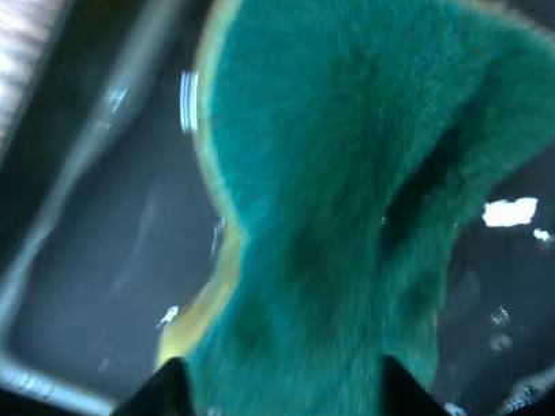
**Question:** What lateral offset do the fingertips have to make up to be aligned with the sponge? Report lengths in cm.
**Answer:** right 2.0 cm

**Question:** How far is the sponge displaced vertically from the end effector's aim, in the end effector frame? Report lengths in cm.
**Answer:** up 5.8 cm

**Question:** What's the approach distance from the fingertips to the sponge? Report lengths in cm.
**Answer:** 1.5 cm

